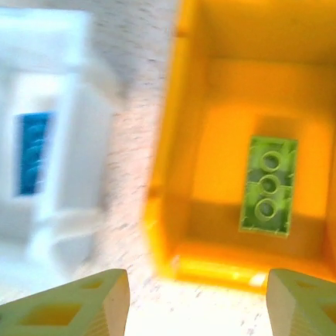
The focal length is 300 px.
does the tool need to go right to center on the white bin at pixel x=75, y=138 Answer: No.
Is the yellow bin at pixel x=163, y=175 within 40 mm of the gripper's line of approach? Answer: Yes.
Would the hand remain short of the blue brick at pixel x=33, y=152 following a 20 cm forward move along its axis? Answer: No.
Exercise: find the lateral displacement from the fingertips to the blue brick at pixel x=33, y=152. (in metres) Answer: 0.123 m to the left.
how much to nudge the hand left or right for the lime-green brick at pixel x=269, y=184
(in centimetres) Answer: 4.9 cm to the right.
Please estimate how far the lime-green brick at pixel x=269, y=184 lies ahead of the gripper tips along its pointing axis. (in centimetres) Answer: 11.0 cm.
